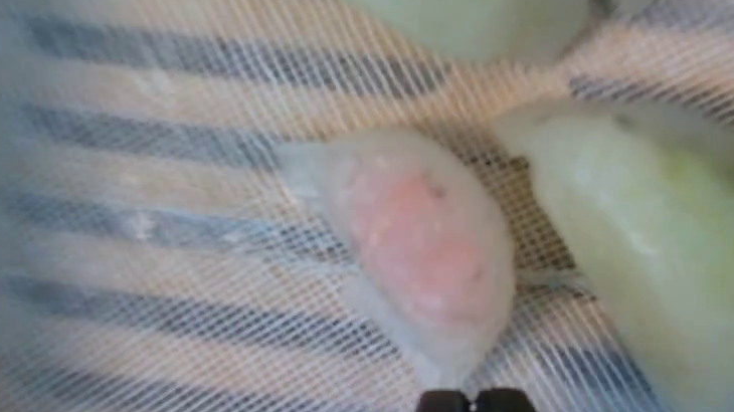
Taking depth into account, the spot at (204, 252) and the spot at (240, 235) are 0.007 m apart.
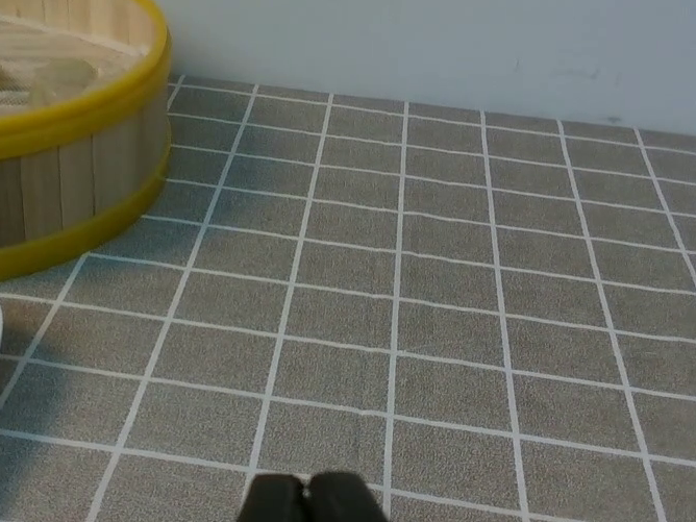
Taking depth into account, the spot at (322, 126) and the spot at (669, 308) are 0.226 m apart.
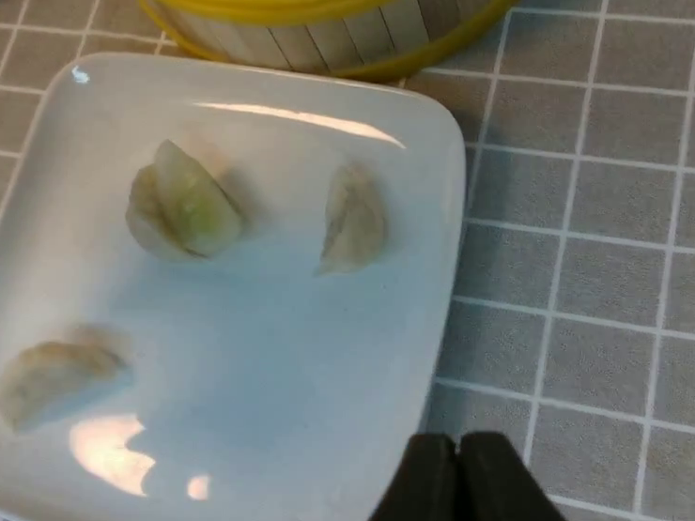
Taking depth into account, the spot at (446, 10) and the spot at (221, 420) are 0.221 m apart.
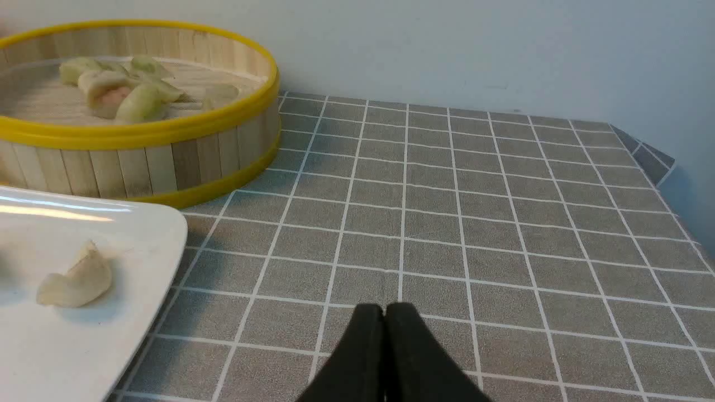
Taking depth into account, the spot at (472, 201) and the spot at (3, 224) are 0.354 m apart.
